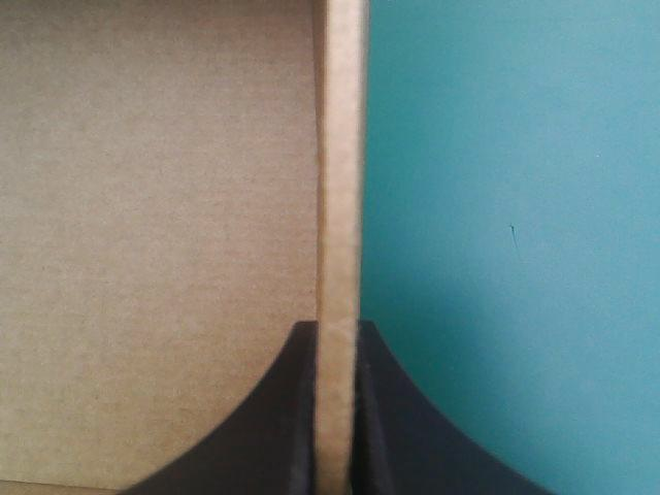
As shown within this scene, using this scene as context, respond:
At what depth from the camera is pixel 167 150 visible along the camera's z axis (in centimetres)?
17.5

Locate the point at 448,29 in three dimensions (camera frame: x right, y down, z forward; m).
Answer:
(0.091, -0.149, 0.393)

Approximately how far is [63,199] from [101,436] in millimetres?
83

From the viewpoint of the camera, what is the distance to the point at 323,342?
0.262 feet

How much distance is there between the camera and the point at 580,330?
28.0 cm

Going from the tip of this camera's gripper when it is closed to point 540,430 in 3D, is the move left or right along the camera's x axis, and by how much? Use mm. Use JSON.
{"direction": "right", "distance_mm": 109}

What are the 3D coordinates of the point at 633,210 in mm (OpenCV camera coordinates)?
(174, -7, 294)

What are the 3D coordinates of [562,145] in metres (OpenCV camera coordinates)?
(0.147, -0.049, 0.324)

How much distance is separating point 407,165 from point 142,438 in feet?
0.806

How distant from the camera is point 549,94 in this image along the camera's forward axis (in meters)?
0.342

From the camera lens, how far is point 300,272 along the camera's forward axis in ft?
0.559

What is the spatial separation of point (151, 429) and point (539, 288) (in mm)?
220

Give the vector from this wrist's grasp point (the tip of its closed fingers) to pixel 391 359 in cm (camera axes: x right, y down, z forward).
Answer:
(1.1, -0.6, -2.3)

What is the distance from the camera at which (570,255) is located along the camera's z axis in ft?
0.972

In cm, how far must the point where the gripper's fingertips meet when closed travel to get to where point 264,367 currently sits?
5.6

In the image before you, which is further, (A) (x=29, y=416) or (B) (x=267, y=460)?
(A) (x=29, y=416)

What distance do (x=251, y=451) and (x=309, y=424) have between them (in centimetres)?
1.3

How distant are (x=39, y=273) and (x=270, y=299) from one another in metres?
0.081

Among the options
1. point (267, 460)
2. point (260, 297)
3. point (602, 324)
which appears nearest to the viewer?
point (267, 460)

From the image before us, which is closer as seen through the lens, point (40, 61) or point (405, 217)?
point (40, 61)

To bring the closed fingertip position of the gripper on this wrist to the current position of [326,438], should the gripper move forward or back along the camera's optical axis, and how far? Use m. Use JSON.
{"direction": "back", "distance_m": 0.042}

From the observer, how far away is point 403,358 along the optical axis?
0.307 metres

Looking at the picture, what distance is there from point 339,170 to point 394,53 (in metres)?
0.353

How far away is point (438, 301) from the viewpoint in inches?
12.31

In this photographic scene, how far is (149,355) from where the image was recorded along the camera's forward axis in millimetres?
176

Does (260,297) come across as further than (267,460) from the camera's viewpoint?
Yes

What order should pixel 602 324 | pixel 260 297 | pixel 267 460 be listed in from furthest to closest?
pixel 602 324
pixel 260 297
pixel 267 460
